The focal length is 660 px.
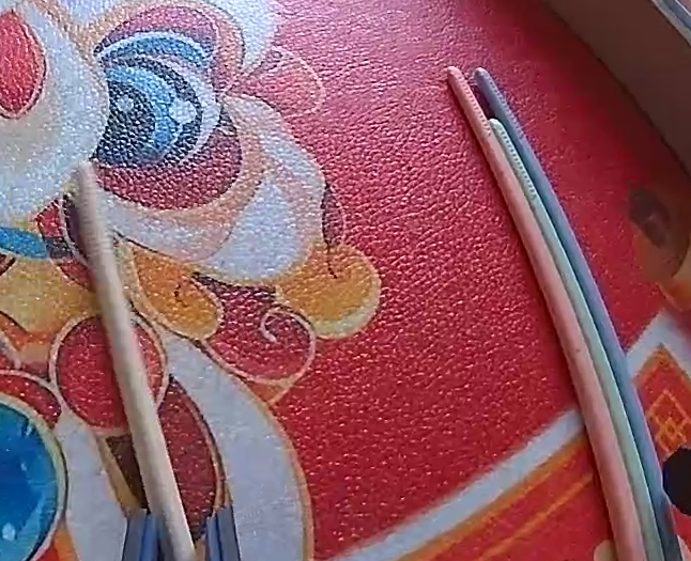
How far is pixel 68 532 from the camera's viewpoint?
11.6 cm

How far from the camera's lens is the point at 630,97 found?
0.23 meters

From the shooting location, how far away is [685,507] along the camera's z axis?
0.14 metres

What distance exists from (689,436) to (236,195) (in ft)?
0.47

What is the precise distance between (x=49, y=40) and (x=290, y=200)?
9.0 cm

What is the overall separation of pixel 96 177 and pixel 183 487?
0.264 ft

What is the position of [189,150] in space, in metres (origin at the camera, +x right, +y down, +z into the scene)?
(-0.039, -0.034, 0.166)

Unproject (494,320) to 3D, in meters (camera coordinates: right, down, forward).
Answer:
(0.038, 0.009, 0.166)

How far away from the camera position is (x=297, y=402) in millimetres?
142

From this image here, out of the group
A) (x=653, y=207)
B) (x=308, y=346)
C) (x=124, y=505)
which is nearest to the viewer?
(x=124, y=505)

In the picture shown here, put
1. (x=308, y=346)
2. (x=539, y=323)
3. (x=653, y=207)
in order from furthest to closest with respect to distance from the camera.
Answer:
(x=653, y=207), (x=539, y=323), (x=308, y=346)

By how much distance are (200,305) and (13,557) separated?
0.07m

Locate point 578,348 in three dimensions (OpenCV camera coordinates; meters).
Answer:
(0.061, 0.016, 0.163)

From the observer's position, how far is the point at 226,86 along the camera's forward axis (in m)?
0.18

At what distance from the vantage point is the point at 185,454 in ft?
0.43

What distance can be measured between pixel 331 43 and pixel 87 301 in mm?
113

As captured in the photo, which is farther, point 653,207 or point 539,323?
point 653,207

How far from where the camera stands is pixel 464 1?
22.9 centimetres

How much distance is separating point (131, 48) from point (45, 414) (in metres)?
0.11

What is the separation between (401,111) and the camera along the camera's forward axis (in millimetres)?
192

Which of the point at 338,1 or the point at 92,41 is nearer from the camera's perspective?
the point at 92,41

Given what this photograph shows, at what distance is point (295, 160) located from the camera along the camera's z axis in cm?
17.3

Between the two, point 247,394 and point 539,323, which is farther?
point 539,323
